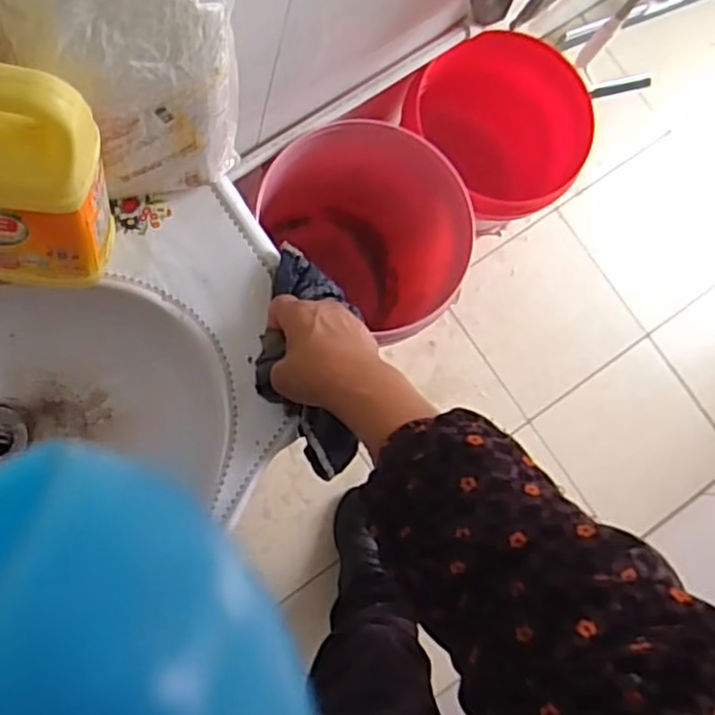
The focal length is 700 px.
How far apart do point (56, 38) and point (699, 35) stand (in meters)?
1.633

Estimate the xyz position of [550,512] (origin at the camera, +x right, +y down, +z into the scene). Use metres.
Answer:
(0.097, 0.081, 0.386)

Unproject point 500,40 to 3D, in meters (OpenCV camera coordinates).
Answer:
(0.222, -0.520, 1.195)

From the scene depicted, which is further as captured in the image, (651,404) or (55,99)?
(651,404)

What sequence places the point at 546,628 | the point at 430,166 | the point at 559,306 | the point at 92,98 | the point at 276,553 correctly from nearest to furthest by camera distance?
the point at 546,628 → the point at 92,98 → the point at 430,166 → the point at 276,553 → the point at 559,306

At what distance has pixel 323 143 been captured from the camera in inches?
41.92

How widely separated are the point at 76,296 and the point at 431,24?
0.704 m

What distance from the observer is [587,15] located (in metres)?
1.575

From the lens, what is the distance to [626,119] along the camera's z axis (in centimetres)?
163.0

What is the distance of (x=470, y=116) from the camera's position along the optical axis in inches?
52.29

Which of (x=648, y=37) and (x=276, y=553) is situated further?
(x=648, y=37)

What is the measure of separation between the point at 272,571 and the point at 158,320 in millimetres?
768

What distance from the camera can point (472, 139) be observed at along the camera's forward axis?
136.0 centimetres

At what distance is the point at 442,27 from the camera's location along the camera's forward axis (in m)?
1.048

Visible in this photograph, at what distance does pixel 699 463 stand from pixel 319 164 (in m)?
0.963

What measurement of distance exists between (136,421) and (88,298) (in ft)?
0.418

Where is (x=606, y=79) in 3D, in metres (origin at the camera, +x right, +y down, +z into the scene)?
(0.510, -0.590, 1.584)

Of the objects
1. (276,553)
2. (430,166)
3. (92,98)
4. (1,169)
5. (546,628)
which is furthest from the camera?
(276,553)

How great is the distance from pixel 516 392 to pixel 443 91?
589mm

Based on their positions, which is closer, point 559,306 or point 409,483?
point 409,483

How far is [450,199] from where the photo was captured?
41.03 inches

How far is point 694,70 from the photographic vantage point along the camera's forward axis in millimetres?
1636

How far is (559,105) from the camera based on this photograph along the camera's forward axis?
1.174 metres
